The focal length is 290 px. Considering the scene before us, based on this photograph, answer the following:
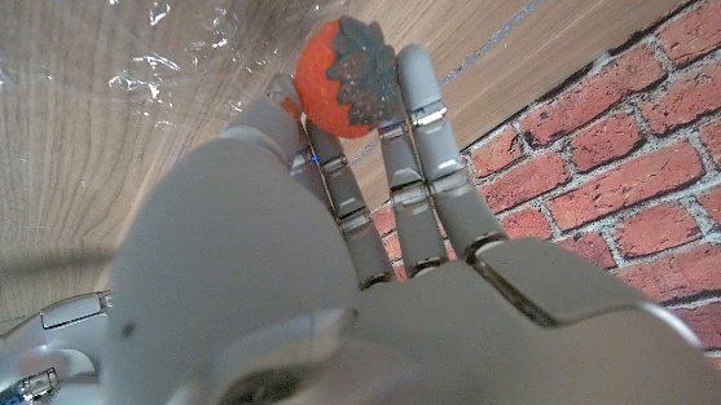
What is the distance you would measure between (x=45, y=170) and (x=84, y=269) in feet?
0.798

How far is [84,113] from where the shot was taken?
189mm

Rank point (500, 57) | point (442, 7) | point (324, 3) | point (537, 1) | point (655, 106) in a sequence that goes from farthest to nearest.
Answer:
point (655, 106)
point (500, 57)
point (537, 1)
point (442, 7)
point (324, 3)

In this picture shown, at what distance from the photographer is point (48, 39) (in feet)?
0.482

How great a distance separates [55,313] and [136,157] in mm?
191

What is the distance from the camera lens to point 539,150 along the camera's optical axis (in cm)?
52.6

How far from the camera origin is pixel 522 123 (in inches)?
21.22

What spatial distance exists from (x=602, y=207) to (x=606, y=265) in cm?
8.6

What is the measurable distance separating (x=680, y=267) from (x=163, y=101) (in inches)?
25.79

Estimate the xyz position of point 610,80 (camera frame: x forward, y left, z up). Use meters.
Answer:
(0.470, -0.380, 0.169)

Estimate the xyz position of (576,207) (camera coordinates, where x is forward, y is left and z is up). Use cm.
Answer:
(49.6, -35.5, -0.9)

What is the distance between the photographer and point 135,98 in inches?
7.71

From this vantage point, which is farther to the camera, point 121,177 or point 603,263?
point 603,263

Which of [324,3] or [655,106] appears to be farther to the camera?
[655,106]

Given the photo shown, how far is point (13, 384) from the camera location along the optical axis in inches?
9.64

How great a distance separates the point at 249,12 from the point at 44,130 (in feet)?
0.516

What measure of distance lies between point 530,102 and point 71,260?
719 millimetres

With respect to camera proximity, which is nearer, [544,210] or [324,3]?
[324,3]

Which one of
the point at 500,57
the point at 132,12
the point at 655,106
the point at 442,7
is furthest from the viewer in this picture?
the point at 655,106

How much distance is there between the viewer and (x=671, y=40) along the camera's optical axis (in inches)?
17.10

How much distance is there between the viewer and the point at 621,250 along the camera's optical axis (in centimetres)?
46.5

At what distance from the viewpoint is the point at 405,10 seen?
0.768 feet

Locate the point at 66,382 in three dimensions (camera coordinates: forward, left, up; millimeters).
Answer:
(252, 279, -157)
